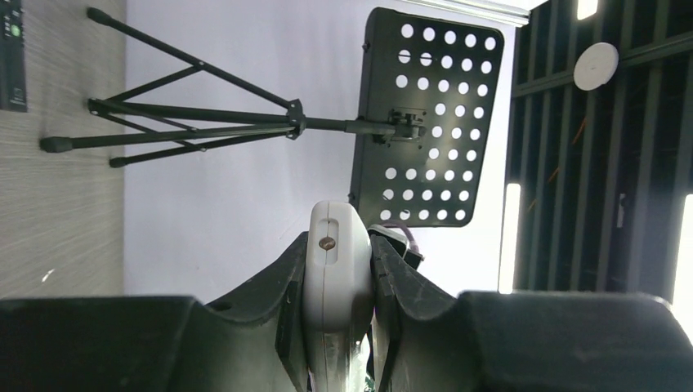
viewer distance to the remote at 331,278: 10.0 centimetres
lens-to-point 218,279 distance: 77.1 centimetres
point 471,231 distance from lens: 95.8 centimetres
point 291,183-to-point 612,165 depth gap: 121.8 centimetres
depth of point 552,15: 237.8 centimetres
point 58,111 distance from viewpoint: 41.9 centimetres
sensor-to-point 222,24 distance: 73.1 centimetres
